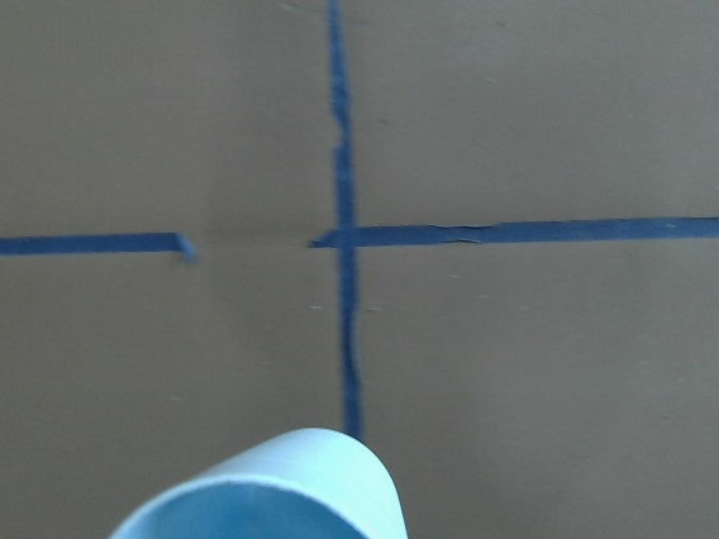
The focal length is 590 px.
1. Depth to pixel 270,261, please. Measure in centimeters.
29.2 centimeters
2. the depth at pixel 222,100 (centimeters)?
29.3 centimeters
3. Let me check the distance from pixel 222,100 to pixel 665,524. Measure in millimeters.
294 millimeters
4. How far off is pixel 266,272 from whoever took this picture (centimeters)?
29.3 centimeters
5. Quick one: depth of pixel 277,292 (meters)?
0.292 meters
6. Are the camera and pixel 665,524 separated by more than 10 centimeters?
Yes
